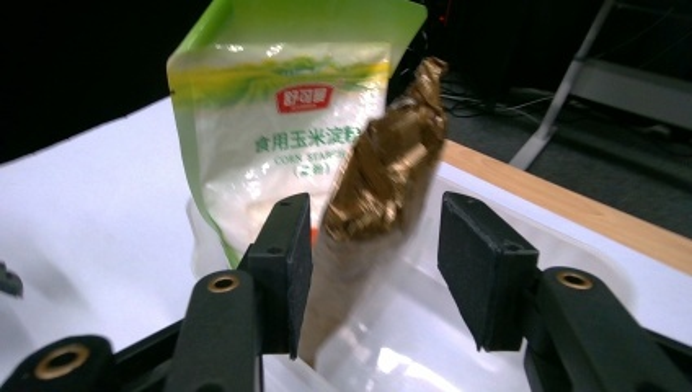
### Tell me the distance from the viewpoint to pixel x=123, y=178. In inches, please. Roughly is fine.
It's roughly 14 inches from the lens.

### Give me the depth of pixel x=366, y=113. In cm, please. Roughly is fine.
The camera is 24 centimeters from pixel x=366, y=113.

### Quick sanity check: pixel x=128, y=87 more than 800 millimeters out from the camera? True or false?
True

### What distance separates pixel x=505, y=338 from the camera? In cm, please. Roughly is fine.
Maybe 8 centimeters.

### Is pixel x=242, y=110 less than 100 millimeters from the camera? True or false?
False

